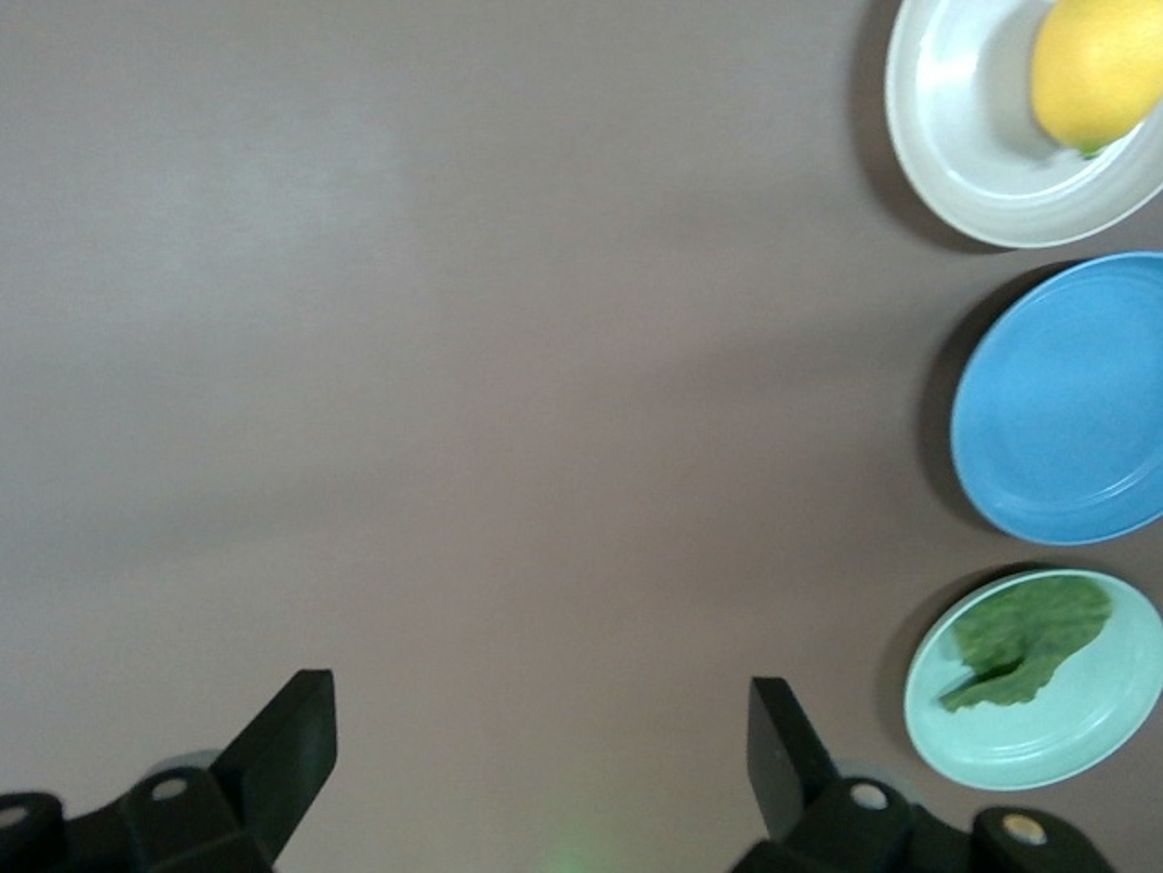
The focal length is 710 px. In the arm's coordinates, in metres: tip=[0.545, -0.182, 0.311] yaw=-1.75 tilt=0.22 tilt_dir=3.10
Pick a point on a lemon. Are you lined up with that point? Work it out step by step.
Lemon: pixel (1096, 70)
Where the gripper would land: (554, 396)
Error right in the image ~ 0.282 m
Error up in the image ~ 0.177 m
Image right, in the arm's axes = (cos(yaw), sin(yaw)) = (cos(-1.75), sin(-1.75)) = (-0.178, -0.984)
Image up, in the arm's axes = (-sin(yaw), cos(yaw)) = (0.984, -0.178)
Move = error right * image right + error up * image up = 0.282 * (-0.178, -0.984) + 0.177 * (0.984, -0.178) = (0.124, -0.309) m
New position = tip + move = (0.545, -0.182) + (0.124, -0.309) = (0.669, -0.491) m
Length of the move = sqrt(0.124**2 + (-0.309)**2) = 0.333 m
Lined up (within 0.02 m)? 0.333 >= 0.02, so no
